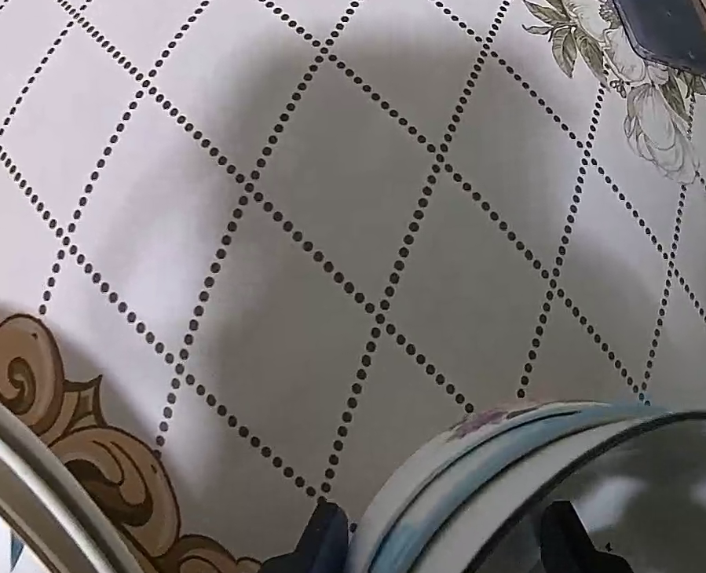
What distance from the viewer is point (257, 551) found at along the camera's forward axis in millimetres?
138

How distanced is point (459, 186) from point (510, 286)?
0.134 ft

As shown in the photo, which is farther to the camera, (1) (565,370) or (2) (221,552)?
(1) (565,370)

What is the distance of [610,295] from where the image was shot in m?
0.173

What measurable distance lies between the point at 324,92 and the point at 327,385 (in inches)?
4.08

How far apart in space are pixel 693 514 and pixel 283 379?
12.8 centimetres

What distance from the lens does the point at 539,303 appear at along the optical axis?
6.57 inches

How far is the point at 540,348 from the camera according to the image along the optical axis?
16.4 centimetres

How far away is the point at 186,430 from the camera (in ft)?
0.465

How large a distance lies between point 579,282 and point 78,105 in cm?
20.4

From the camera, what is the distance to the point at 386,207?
16.3 centimetres

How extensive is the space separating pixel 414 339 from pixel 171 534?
0.342ft

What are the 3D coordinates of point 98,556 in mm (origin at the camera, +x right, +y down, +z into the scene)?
(-68, 62, 96)

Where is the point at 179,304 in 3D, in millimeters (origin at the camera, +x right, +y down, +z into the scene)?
(-56, 4, 148)

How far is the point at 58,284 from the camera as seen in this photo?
142 mm

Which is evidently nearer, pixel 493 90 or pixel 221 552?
pixel 221 552

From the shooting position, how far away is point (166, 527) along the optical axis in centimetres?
13.5

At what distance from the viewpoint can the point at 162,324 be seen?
0.479 ft

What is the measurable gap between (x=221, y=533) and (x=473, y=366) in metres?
0.102

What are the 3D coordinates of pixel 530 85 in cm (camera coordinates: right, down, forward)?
(7.0, -8.9, 18.3)
